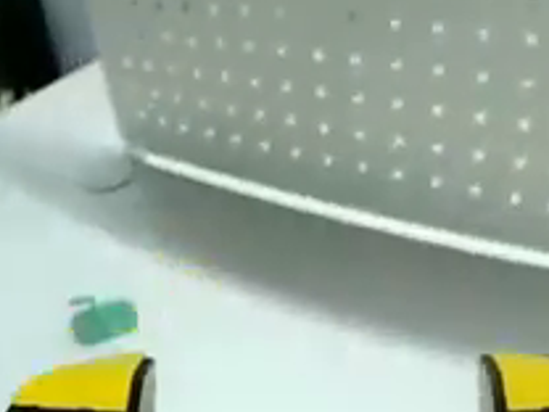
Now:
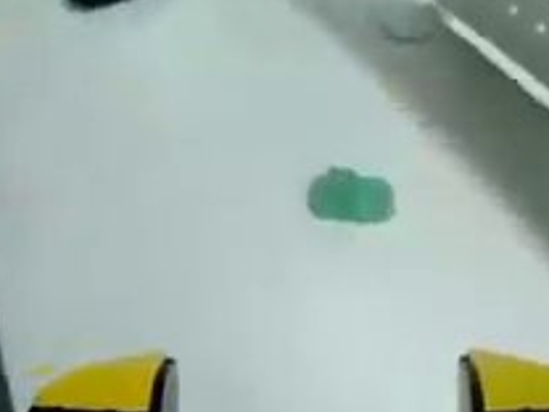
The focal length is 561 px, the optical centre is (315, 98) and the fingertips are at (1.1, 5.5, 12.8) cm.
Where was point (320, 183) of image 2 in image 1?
[78, 320]
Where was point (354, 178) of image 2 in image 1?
[99, 306]
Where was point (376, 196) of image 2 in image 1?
[121, 314]
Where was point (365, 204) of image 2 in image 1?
[115, 322]
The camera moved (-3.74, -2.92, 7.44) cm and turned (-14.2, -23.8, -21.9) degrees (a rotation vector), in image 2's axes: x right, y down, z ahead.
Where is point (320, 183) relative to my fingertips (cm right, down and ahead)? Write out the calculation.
In image 1: (78, 320)
Lens distortion: too large to triangulate
Depth ≈ 29.6 cm
Right of the camera = (x − centre x) × depth ÷ focal length = (320 − 315) × 29.6 ÷ 561 = 0.3 cm
Down from the camera = (y − centre y) × depth ÷ focal length = (183 − 98) × 29.6 ÷ 561 = 4.5 cm
Offset = (right, down, depth) − fingertips = (0.3, 4.5, 29.6) − (1.1, 5.5, 12.8) = (-0.8, -1.0, 16.8) cm
Would closing now pinch that exact spot? no
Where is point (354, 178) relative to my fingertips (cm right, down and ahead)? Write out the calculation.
In image 1: (99, 306)
Lens distortion: too large to triangulate
Depth ≈ 29.5 cm
Right of the camera = (x − centre x) × depth ÷ focal length = (354 − 315) × 29.5 ÷ 561 = 2.1 cm
Down from the camera = (y − centre y) × depth ÷ focal length = (178 − 98) × 29.5 ÷ 561 = 4.2 cm
Offset = (right, down, depth) − fingertips = (2.1, 4.2, 29.5) − (1.1, 5.5, 12.8) = (1.0, -1.3, 16.7) cm
Would closing now pinch that exact spot? no
